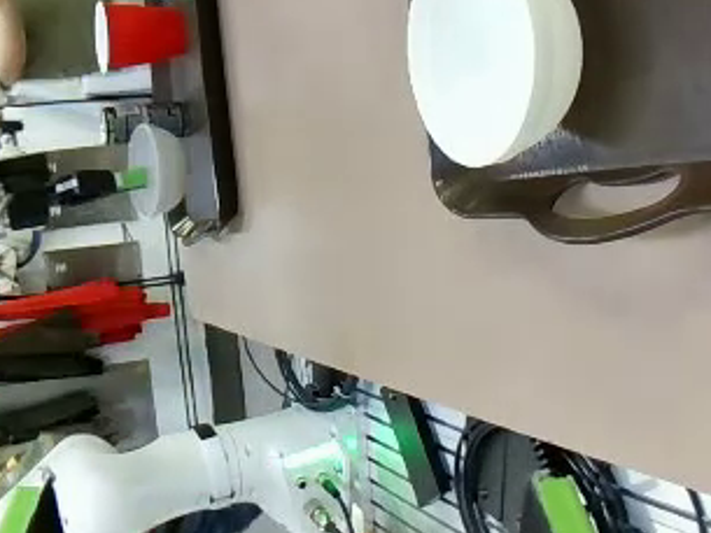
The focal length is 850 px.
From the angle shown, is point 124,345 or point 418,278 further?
point 124,345

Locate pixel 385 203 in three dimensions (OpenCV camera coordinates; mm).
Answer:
(23, -47, 628)

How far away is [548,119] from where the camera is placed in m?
0.377

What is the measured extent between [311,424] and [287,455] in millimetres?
55

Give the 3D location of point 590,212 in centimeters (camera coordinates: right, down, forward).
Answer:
(11.6, -2.6, 40.5)

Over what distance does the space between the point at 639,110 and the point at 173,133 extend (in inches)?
34.01

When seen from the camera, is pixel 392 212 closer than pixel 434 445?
Yes

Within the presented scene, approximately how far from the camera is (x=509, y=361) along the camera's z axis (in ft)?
1.656

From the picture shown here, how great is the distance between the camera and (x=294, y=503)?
1.087m

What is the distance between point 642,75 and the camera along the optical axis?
14.44 inches

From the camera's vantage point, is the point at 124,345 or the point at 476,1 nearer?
the point at 476,1

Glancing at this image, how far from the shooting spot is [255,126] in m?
0.871

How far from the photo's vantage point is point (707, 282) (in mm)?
353

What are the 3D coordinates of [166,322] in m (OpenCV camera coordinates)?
(-1.016, 0.304, 4.485)

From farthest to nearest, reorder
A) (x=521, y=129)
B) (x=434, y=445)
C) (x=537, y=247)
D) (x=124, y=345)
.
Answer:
(x=124, y=345), (x=434, y=445), (x=537, y=247), (x=521, y=129)

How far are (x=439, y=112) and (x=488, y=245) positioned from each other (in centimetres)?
10.9

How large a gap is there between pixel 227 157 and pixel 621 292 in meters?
0.628

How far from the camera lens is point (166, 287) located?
176.11 inches

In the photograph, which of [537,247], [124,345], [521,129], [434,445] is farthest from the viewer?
[124,345]

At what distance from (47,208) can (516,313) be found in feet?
2.211

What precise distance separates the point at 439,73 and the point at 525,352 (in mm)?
171

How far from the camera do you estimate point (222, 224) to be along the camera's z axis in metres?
0.963

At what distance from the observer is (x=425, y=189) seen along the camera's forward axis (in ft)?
1.881
